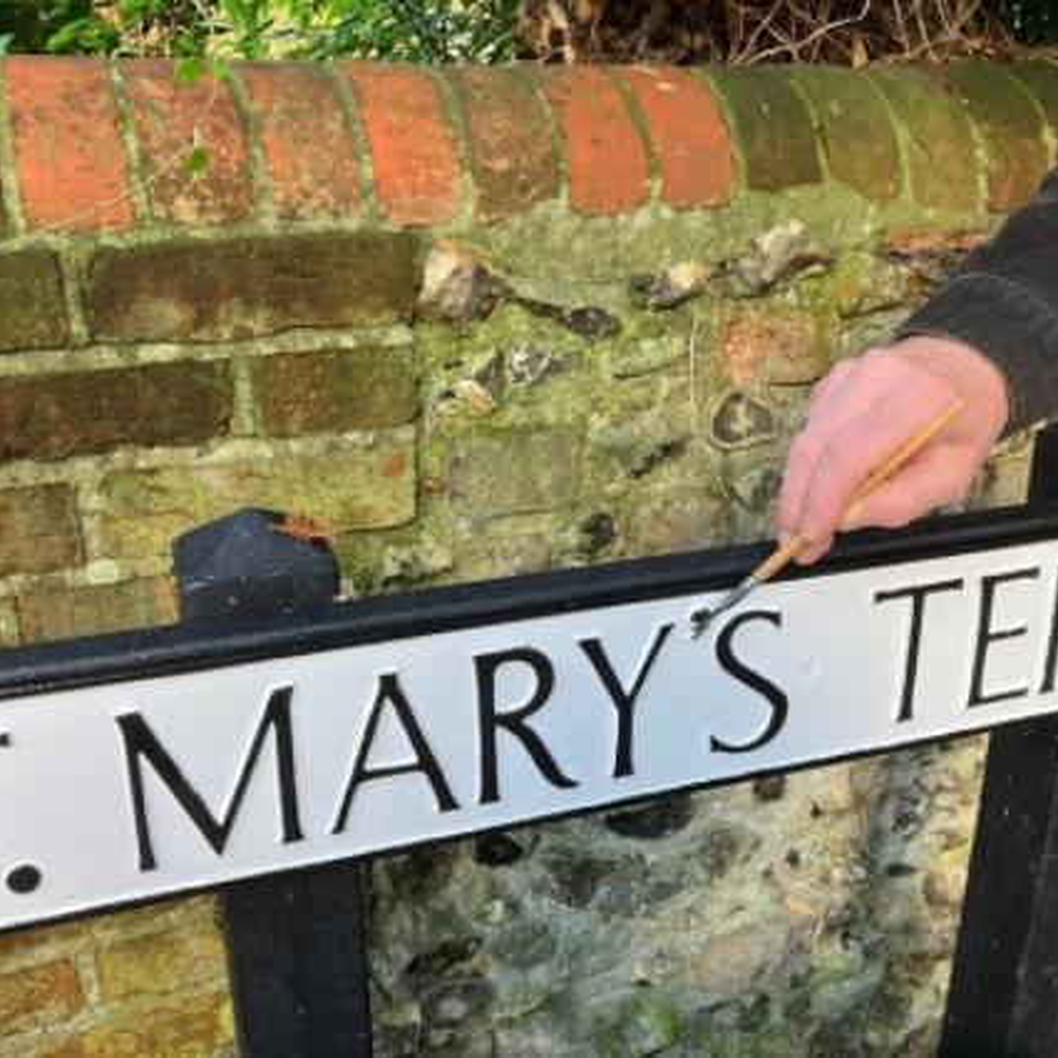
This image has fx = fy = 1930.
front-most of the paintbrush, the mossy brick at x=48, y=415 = The paintbrush.
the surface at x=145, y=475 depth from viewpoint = 1.188 m.
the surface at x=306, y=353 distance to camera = 1.206 m.
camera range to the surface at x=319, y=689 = 0.876 m.
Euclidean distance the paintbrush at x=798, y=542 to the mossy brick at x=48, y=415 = 0.474 m.
